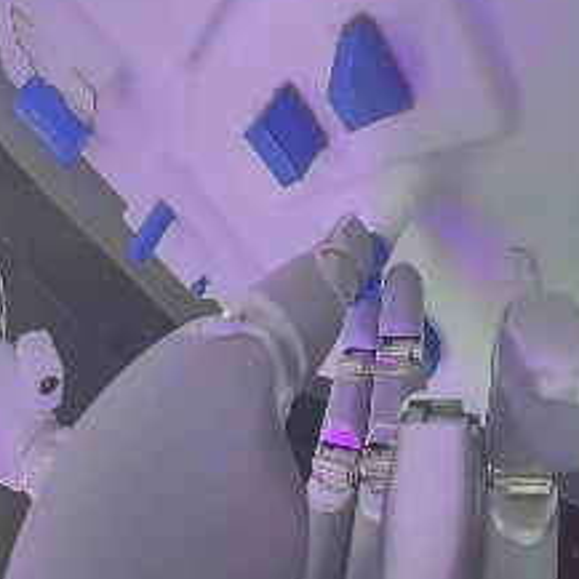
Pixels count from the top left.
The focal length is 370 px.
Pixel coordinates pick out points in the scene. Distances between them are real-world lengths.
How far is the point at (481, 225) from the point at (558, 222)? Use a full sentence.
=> The segment joining the point at (481, 225) and the point at (558, 222) has a length of 2.7 centimetres.
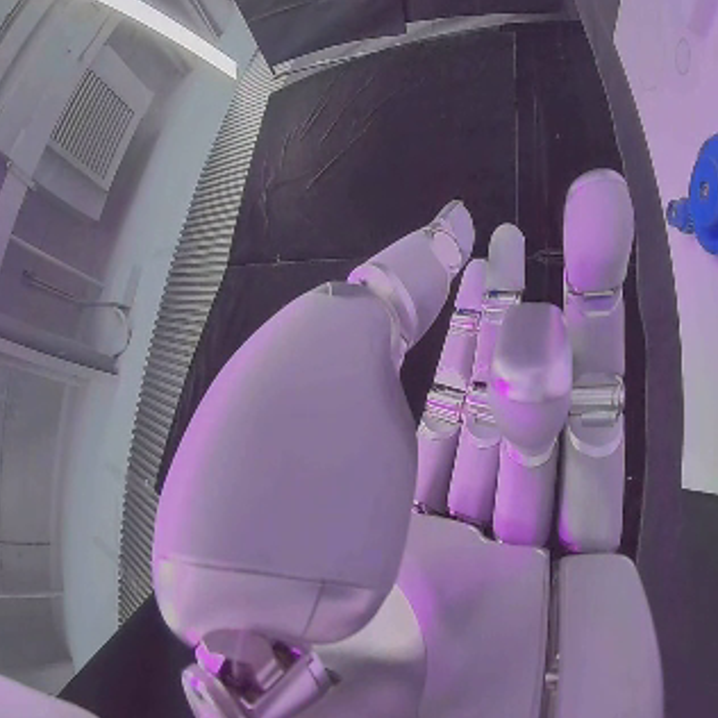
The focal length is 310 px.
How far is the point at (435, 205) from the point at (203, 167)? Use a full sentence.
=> The segment joining the point at (435, 205) and the point at (203, 167) has a length of 132.3 centimetres.
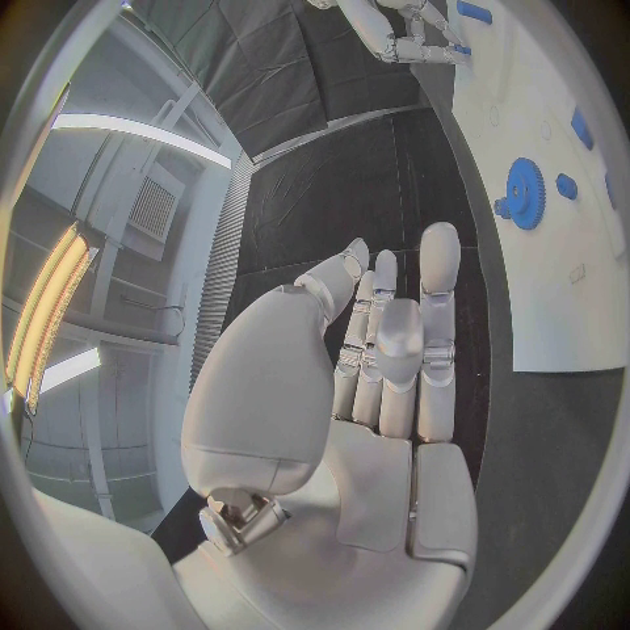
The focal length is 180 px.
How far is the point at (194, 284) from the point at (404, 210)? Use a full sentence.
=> The segment joining the point at (194, 284) and the point at (404, 210) has a length of 169.3 centimetres.
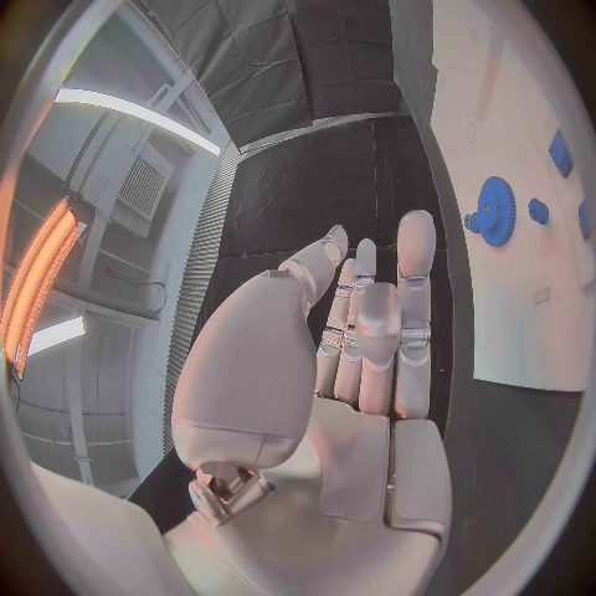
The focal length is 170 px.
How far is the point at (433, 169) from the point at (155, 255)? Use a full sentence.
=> The segment joining the point at (433, 169) and the point at (155, 255) has a length of 233.8 centimetres.
